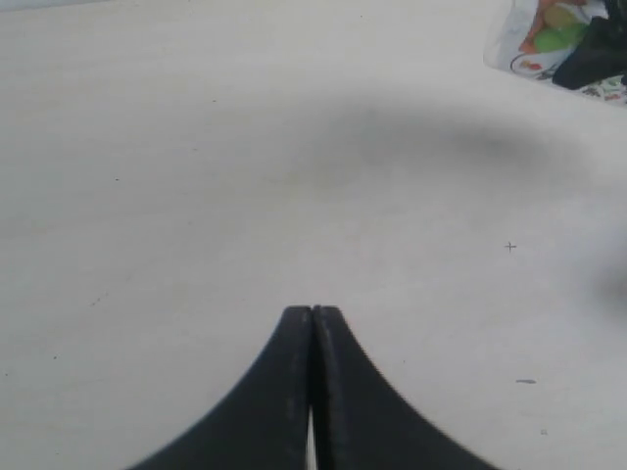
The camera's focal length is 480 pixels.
Question: Pixel (73, 25) from pixel (233, 330), distance, in metres?
Answer: 0.379 m.

Question: Pixel (201, 387) from pixel (46, 26), distance, in metres?
Answer: 0.414 m.

Question: Pixel (151, 171) from pixel (49, 257), distance, in metres?
Answer: 0.103 m.

Question: How much more distant from the viewpoint is pixel (46, 26) than pixel (233, 330), in metres?
Answer: 0.163 m.

Question: How far is pixel (151, 171) from me, looking through this camera, in metres?
Answer: 0.415 m.

Question: distance from camera to pixel (229, 159), in metres?
Answer: 0.426 m.

